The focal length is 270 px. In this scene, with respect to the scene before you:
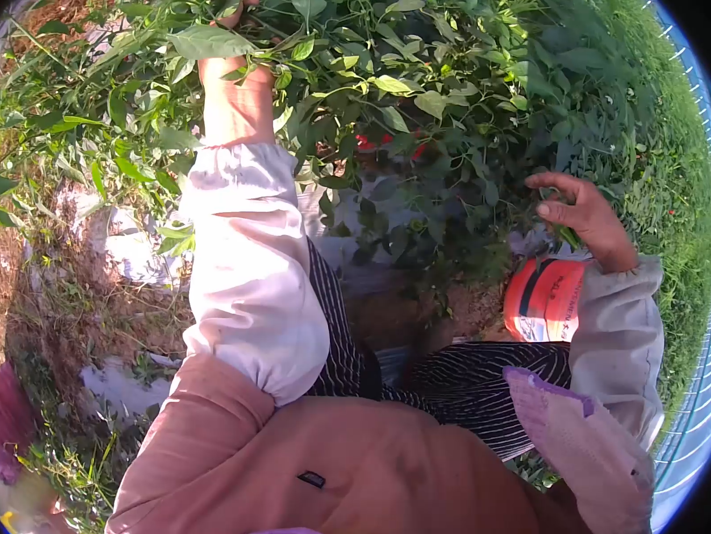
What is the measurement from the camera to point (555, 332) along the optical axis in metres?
0.508

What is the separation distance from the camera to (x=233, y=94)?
178 mm

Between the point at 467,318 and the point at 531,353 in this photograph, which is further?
the point at 467,318

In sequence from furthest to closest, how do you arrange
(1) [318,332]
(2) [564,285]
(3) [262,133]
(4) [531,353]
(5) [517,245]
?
(5) [517,245]
(2) [564,285]
(4) [531,353]
(1) [318,332]
(3) [262,133]

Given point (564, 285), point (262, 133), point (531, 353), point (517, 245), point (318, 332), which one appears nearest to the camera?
point (262, 133)

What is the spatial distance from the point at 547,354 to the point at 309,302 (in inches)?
14.06

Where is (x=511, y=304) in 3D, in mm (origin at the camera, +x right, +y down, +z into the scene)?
(455, 107, 697)

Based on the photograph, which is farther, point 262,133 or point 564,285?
point 564,285

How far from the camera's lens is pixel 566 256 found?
2.260 feet

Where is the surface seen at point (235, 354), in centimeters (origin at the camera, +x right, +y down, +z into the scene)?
(-9.3, 6.9, 19.2)

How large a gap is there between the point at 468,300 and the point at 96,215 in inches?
40.60

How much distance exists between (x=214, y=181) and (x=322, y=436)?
0.754 feet

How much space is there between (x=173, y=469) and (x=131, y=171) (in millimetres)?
345

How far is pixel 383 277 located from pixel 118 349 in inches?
31.04

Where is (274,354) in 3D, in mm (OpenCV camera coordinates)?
(-64, 71, 204)

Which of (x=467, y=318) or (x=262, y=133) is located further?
(x=467, y=318)

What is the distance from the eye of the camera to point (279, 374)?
7.94 inches

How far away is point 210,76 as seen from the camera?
167 millimetres

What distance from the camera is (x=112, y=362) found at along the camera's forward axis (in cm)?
54.8

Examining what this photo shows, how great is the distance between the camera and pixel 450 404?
1.258 ft

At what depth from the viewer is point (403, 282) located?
2.134 feet

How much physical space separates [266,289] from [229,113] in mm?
154

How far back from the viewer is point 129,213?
0.468 m
